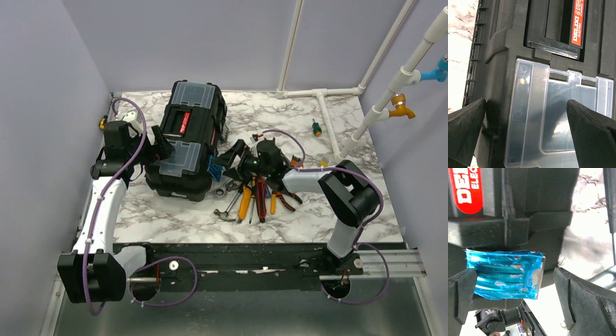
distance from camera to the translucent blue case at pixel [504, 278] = 147mm
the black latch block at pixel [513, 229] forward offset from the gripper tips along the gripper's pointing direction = 19mm
